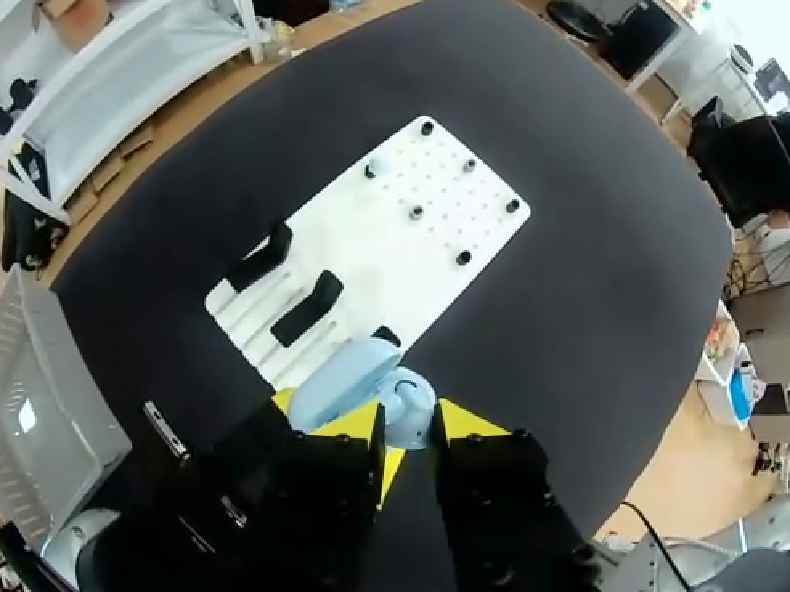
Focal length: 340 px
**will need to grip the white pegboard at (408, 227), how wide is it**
6.2 in

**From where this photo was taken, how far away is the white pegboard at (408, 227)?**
12.2 in

